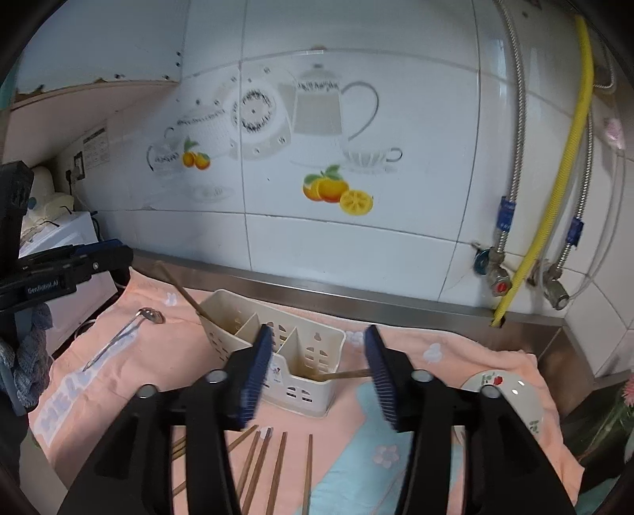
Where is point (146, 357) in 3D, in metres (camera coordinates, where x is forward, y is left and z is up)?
(0.366, 0.328, -0.171)

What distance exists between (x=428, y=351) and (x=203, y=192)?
48.3 centimetres

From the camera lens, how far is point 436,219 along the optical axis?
1.003ft

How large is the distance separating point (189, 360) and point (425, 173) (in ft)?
1.596

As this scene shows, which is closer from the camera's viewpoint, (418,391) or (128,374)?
(418,391)

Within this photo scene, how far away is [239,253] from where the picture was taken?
16.79 inches

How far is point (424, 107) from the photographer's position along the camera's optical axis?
233mm

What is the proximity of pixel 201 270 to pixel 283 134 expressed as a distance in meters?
0.295

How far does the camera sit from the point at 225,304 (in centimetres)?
34.5

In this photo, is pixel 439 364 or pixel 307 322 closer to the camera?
pixel 307 322

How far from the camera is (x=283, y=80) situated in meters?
0.257

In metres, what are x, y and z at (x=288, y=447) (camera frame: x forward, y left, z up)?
(0.270, 0.038, -0.245)

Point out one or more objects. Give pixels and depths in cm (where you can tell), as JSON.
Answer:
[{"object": "small white plate", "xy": [507, 392]}, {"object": "metal spoon", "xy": [152, 315], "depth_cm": 43.4}, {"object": "yellow hose", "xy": [555, 198]}, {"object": "caddy", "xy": [301, 388], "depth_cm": 27.4}]

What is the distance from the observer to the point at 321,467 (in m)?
0.245

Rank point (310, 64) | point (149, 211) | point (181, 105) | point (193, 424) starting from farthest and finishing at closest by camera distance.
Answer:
point (149, 211), point (181, 105), point (310, 64), point (193, 424)

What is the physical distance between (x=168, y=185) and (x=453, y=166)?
0.481 m

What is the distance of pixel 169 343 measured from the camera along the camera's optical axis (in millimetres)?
406

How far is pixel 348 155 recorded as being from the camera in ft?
0.968
